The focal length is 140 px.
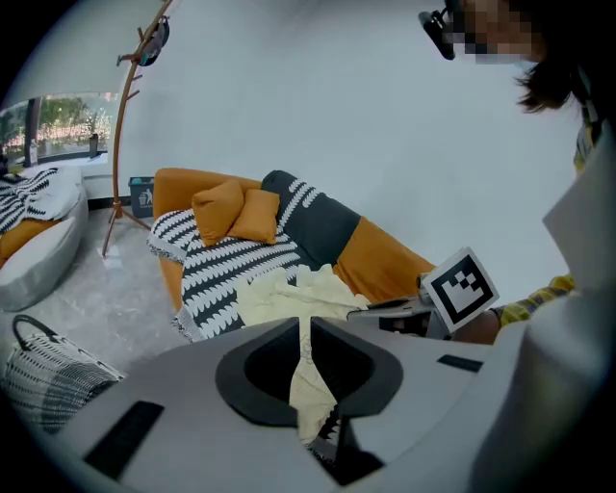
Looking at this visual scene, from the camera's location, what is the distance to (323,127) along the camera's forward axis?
2.525 feet

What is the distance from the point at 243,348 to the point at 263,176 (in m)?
1.16

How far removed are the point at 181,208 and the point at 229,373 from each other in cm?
72.4

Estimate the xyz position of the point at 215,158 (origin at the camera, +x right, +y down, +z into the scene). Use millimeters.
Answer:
(-937, -926, 1232)

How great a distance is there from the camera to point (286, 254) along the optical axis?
0.62 m

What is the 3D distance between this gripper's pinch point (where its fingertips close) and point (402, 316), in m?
0.12

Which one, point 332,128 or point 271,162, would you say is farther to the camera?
point 271,162

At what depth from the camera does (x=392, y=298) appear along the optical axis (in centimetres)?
41.0

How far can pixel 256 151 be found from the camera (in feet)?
3.46

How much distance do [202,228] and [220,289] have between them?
0.22 metres

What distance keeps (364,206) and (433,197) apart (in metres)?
0.34

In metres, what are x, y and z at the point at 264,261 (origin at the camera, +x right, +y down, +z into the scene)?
(-0.146, 0.052, 0.506)

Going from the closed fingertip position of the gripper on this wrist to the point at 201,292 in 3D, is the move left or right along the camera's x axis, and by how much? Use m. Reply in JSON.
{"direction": "left", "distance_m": 0.262}

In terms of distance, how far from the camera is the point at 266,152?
1.00m

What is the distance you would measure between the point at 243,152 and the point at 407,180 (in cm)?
131.7

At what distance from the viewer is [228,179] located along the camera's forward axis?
0.62 m

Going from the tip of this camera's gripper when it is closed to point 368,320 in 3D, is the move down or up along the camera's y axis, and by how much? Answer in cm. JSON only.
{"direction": "down", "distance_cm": 4.5}

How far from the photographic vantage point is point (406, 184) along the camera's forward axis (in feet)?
1.90

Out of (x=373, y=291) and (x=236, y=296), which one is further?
(x=373, y=291)

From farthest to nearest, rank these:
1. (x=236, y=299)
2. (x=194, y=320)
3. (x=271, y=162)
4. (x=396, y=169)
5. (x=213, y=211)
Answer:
(x=271, y=162) → (x=396, y=169) → (x=213, y=211) → (x=236, y=299) → (x=194, y=320)

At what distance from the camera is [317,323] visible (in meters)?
0.09

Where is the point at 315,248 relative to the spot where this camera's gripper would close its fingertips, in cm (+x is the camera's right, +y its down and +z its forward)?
(4.2, -4.4, 59.1)

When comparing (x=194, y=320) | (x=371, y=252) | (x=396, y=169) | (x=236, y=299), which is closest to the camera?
(x=194, y=320)

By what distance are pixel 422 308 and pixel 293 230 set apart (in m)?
0.68

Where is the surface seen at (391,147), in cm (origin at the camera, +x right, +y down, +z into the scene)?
(44.6, -51.3, 59.8)

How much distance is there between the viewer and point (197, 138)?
965 mm

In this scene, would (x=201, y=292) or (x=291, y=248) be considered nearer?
(x=201, y=292)
